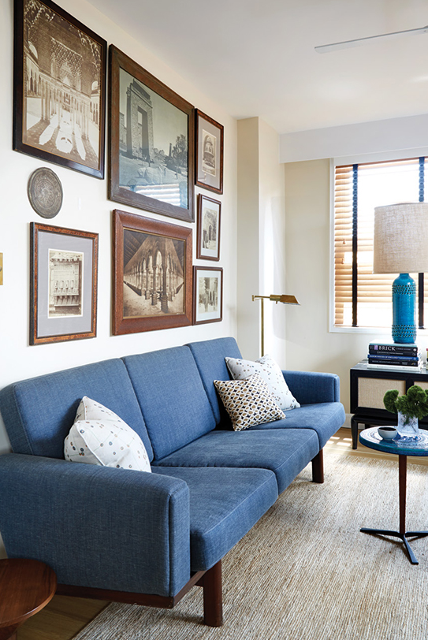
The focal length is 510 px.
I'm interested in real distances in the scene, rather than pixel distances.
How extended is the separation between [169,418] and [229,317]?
164cm

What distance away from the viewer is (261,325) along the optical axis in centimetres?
412

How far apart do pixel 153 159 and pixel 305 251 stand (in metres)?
2.20

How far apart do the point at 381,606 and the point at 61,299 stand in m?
1.81

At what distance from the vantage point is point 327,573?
2.21m

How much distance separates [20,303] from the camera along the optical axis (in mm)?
2092

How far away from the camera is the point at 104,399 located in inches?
88.6

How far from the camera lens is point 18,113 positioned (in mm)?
2032

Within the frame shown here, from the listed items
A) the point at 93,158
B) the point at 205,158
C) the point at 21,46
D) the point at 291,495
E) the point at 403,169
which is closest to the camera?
the point at 21,46

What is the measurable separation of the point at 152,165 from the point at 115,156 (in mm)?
380

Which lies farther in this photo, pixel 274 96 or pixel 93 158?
pixel 274 96

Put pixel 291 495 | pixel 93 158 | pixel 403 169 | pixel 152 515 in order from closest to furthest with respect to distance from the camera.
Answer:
pixel 152 515 < pixel 93 158 < pixel 291 495 < pixel 403 169

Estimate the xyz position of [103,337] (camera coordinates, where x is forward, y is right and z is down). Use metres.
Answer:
(2.62, -0.57, 0.09)

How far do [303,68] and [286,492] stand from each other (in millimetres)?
2632

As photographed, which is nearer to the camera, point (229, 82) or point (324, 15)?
point (324, 15)

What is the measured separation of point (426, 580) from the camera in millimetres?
2146

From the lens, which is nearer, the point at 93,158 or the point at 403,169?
the point at 93,158

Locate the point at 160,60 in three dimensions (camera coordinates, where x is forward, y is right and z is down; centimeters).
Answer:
(310, -33, -159)

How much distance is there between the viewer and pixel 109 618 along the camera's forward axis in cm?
190

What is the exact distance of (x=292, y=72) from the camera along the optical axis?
10.7 feet

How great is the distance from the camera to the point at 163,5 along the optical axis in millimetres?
2500

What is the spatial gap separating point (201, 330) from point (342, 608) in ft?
6.78

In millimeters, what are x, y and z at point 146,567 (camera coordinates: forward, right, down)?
(1567, -207, 754)
